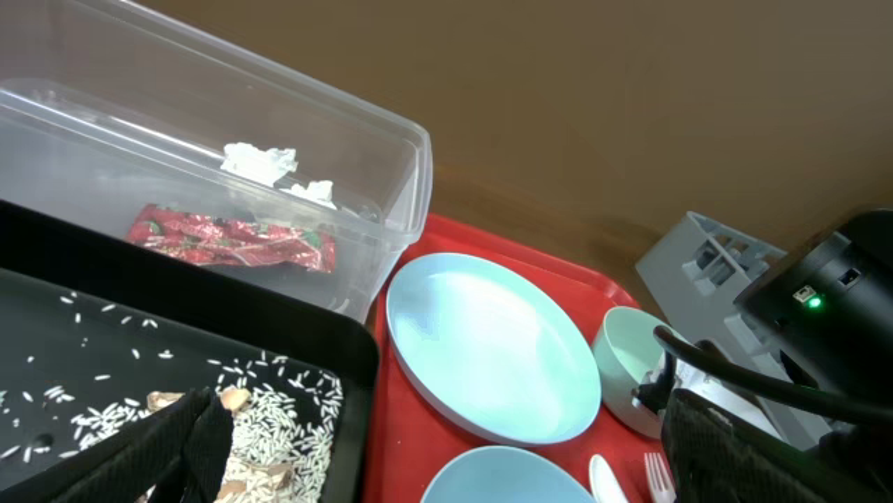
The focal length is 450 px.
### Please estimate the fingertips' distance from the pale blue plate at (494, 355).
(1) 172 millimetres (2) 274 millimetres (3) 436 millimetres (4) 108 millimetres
2

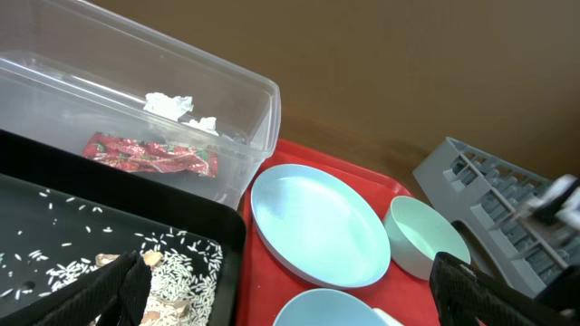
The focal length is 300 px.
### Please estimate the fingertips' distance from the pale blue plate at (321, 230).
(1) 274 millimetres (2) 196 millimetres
1

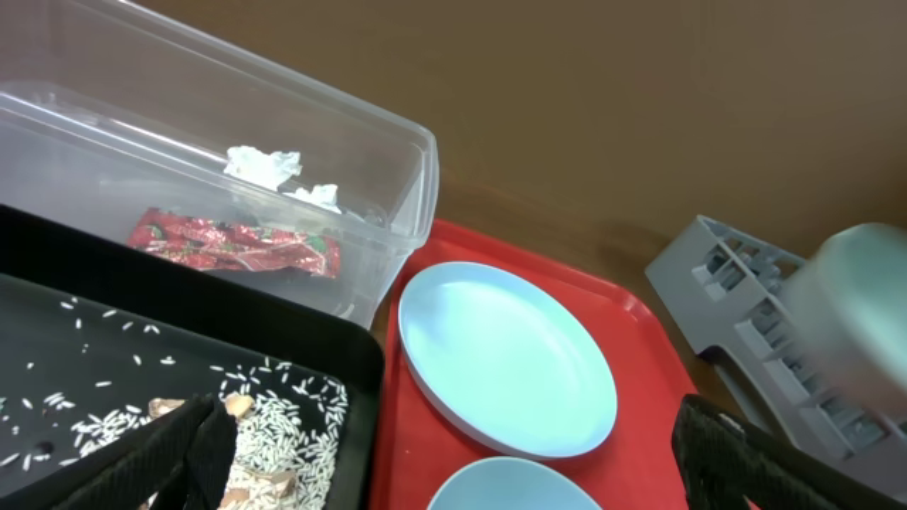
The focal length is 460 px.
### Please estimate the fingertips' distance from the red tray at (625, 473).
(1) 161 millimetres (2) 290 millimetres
2

